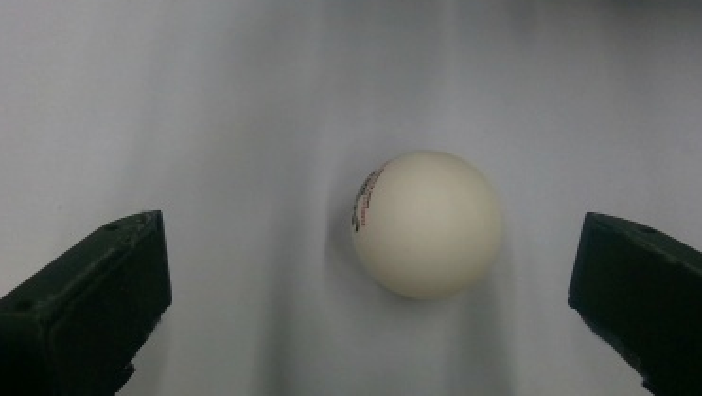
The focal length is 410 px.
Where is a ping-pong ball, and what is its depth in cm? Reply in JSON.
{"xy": [424, 224], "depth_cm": 9.7}
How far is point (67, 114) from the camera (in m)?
0.163
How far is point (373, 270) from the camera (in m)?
0.108
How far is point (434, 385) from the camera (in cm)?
11.9
